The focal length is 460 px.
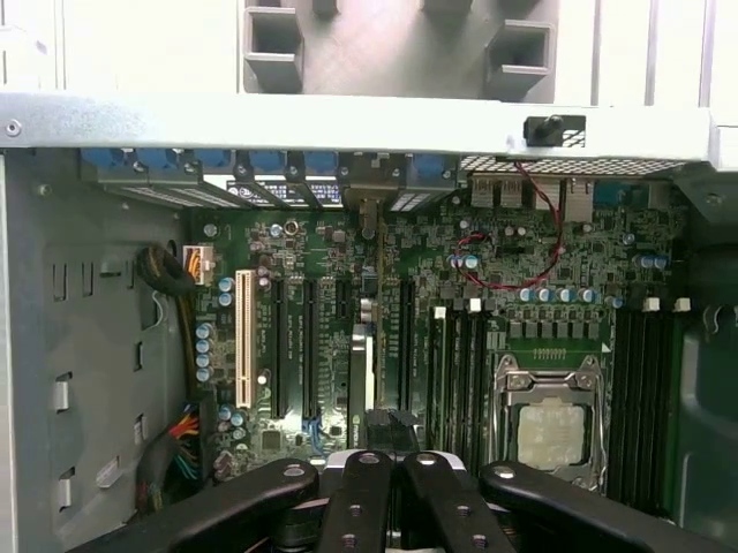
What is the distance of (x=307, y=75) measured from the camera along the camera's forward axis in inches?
11.78

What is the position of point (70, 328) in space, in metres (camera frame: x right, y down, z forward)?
(-0.117, 0.019, 0.177)

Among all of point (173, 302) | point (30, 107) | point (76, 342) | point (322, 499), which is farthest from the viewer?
point (173, 302)

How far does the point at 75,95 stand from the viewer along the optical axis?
0.135m

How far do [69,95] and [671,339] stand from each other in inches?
13.64

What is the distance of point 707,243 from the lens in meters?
0.279

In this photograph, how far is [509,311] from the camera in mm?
296

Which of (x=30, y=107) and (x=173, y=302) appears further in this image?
(x=173, y=302)

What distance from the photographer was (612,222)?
294 millimetres

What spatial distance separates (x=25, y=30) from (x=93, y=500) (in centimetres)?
29.4

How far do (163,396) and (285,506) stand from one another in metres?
0.199

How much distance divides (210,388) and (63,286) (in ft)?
0.455

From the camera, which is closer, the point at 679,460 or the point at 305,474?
the point at 305,474

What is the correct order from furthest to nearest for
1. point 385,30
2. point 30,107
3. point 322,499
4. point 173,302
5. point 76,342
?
point 385,30 > point 173,302 > point 76,342 > point 30,107 > point 322,499

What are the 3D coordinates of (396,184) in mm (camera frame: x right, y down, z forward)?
(11, -39, 182)

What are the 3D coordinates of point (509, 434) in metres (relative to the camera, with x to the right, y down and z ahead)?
(0.092, 0.101, 0.296)

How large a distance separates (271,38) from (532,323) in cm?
24.0

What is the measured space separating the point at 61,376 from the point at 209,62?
0.221 m

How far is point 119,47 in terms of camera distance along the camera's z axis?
29.4cm

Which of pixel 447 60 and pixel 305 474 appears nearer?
pixel 305 474

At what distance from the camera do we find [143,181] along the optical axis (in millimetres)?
180

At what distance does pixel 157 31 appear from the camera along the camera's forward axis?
295 millimetres

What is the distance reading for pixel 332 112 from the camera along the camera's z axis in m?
0.138
